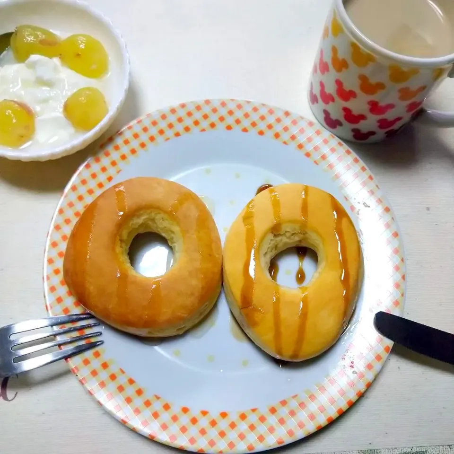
Operator: Which one is farther, camera-wise: the point at (250, 35) or the white plate?
Robot: The point at (250, 35) is the farther one.
Operator: What's the camera depth reading for the green grape at (34, 42)?
Robot: Estimated at 16.5 in.
Operator: Tell me the distance from the viewpoint to the glazed donut at (302, 304).
Robot: Depth: 14.5 in.
